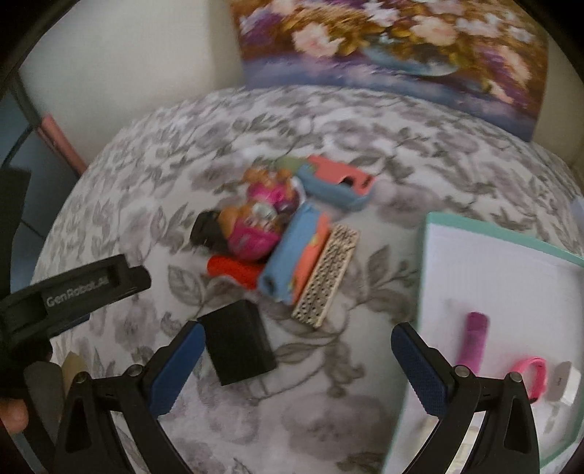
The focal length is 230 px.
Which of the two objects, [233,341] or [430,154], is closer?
[233,341]

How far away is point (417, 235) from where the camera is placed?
172 mm

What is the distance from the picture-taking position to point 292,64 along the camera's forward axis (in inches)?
11.62

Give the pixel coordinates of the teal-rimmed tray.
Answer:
[430, 262]

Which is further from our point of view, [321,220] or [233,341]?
[321,220]

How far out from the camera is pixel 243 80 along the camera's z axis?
0.396m

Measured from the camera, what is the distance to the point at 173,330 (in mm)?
169

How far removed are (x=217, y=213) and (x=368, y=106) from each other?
27.4 cm

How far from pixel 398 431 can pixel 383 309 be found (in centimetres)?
9.5

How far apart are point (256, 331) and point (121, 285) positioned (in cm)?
8.6

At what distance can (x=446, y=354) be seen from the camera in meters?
0.126

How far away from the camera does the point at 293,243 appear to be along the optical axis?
0.144 meters

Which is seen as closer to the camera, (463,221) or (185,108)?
(463,221)

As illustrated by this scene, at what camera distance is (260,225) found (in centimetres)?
14.3

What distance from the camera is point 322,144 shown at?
23.7 centimetres

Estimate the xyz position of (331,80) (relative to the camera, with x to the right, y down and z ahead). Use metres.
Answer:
(0.063, -0.316, 0.304)

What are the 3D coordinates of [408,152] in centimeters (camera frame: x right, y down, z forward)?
(12.9, -12.0, 21.5)

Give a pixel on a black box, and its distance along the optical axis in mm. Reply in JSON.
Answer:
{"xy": [237, 346], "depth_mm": 133}

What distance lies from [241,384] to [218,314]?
0.057 metres
